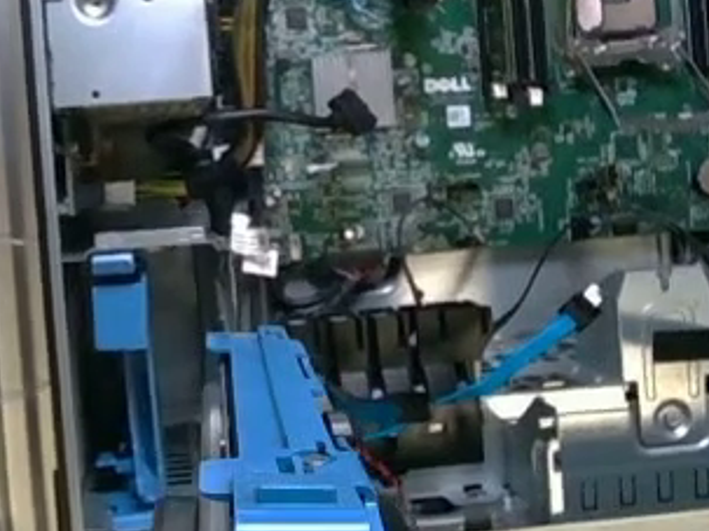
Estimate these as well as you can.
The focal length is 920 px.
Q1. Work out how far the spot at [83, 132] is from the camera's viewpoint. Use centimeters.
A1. Looks like 38.1 centimeters.

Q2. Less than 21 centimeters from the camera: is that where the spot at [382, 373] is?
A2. Nope.

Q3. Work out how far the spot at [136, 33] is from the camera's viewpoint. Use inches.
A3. 13.6 inches or so.

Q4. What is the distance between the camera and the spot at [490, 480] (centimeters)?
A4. The depth is 46.6 centimeters.

